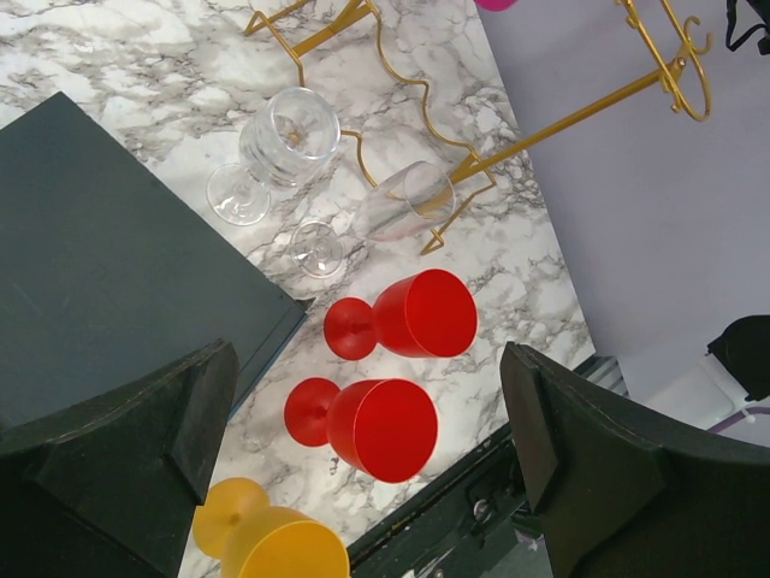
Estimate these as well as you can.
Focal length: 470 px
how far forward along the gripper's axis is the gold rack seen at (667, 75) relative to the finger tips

~11.6 inches

